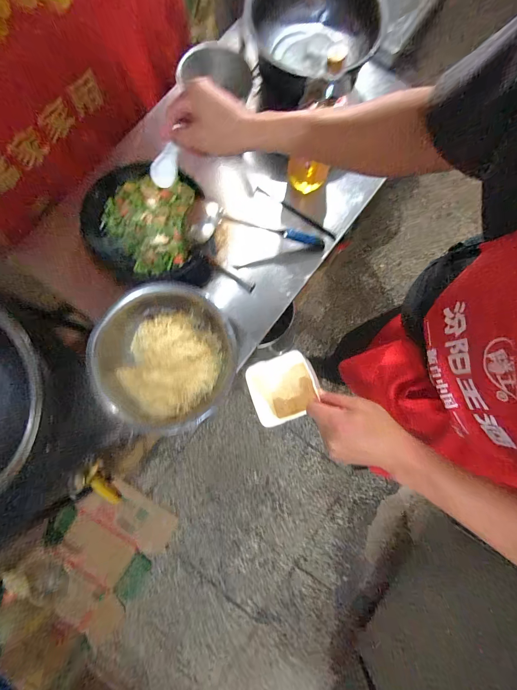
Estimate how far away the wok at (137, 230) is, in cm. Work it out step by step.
Edge pixels: (85, 196), (203, 195)
Actual size ≈ 30.4 cm
Size in the image = sqrt((203 - 85)^2 + (196 - 195)^2) = 118 px
Focal length ≈ 290 px
Depth = focal length * actual size / size in the image = 290 * 30.4 / 118 = 74.7 cm
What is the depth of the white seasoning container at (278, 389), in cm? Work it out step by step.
Edge pixels: (251, 398), (316, 375)
Actual size ≈ 11.1 cm
Size in the image = sqrt((316 - 251)^2 + (398 - 375)^2) = 69 px
Depth = focal length * actual size / size in the image = 290 * 11.1 / 69 = 46.7 cm
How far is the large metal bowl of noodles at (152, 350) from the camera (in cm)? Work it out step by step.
Edge pixels: (163, 282), (164, 436)
Actual size ≈ 36.6 cm
Size in the image = sqrt((164 - 163)^2 + (436 - 282)^2) = 154 px
Depth = focal length * actual size / size in the image = 290 * 36.6 / 154 = 68.9 cm
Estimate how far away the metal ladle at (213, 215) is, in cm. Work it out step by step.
Edge pixels: (184, 236), (322, 239)
Actual size ≈ 35.8 cm
Size in the image = sqrt((322 - 184)^2 + (239 - 236)^2) = 138 px
Depth = focal length * actual size / size in the image = 290 * 35.8 / 138 = 75.2 cm
